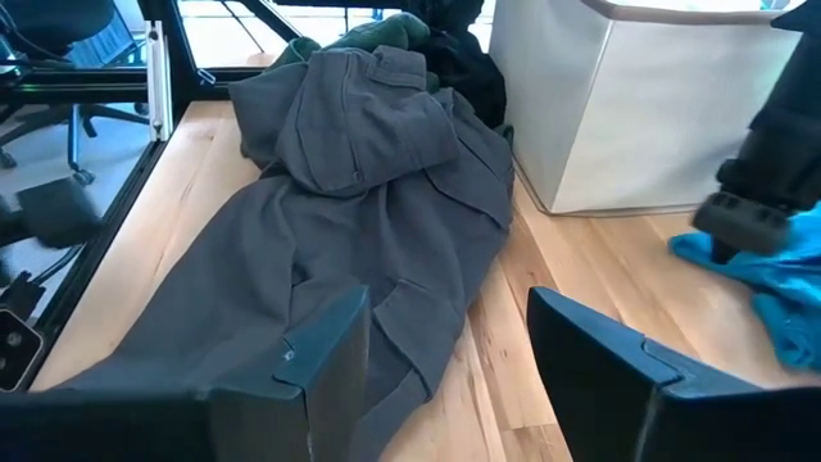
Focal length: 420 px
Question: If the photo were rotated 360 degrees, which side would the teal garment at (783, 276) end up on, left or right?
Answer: Right.

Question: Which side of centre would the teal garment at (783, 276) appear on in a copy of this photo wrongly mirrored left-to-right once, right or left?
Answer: Left.

